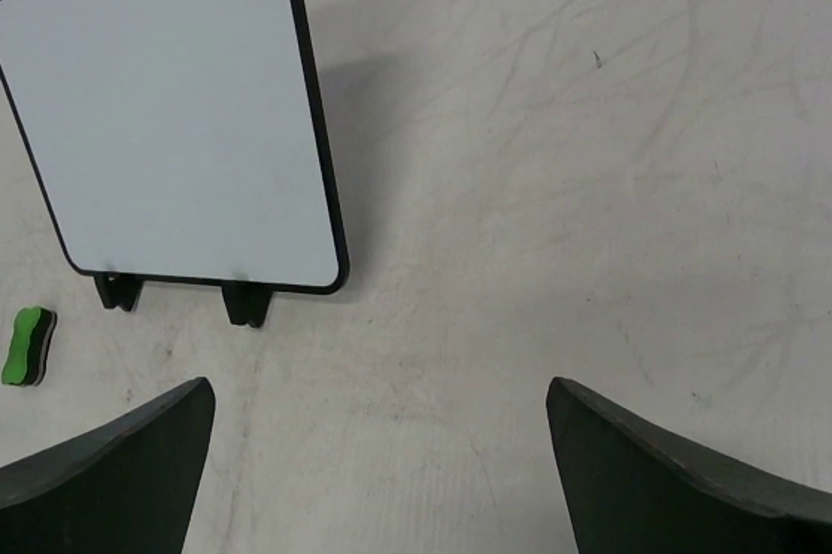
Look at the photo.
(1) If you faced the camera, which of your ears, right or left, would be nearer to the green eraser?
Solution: right
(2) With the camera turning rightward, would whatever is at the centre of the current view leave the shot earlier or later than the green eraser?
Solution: later
